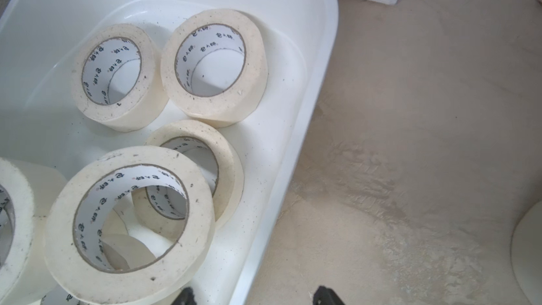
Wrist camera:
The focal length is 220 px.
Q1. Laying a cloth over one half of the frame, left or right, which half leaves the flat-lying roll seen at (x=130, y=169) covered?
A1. left

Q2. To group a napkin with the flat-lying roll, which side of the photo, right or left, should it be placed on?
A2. left

